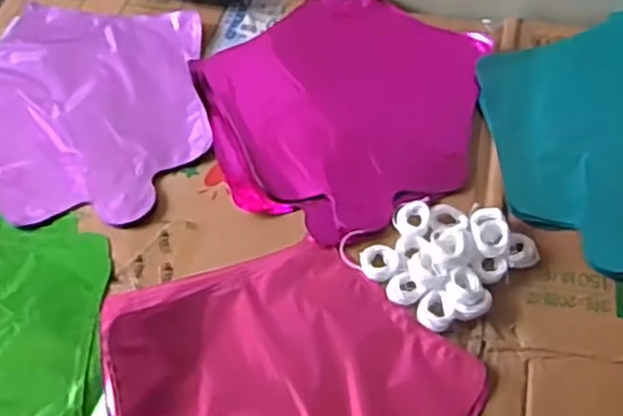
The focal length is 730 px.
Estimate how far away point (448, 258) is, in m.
0.52
